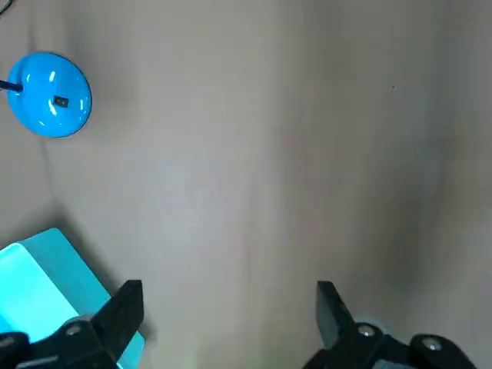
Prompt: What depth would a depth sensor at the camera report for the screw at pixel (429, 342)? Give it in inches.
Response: About 3.5 inches

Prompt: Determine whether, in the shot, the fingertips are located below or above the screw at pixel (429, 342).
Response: Above

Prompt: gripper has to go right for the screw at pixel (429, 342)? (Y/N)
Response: Y

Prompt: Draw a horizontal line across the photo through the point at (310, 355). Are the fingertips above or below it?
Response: Above

